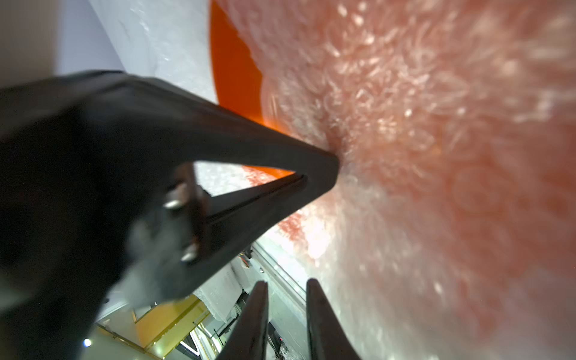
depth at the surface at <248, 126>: 6.5cm
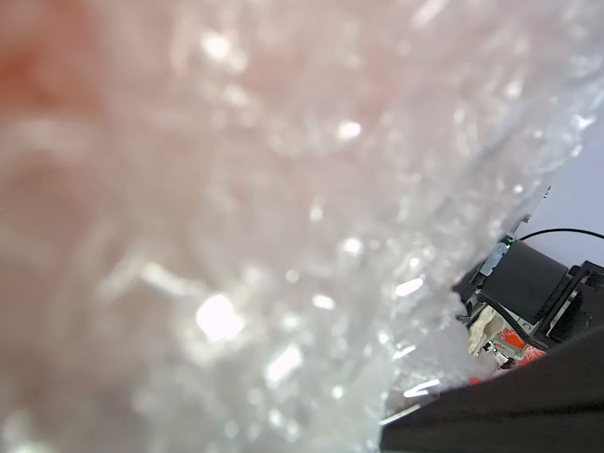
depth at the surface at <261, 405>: 6.7cm
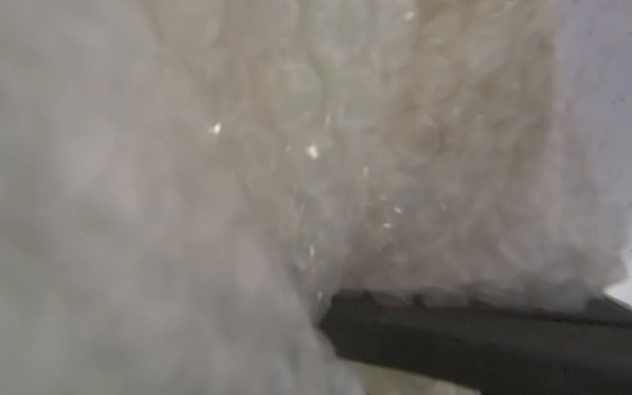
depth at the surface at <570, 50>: 11.4cm
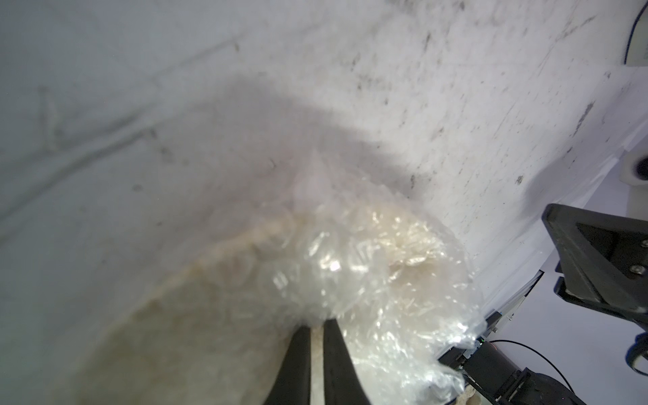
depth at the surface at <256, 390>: 7.9cm
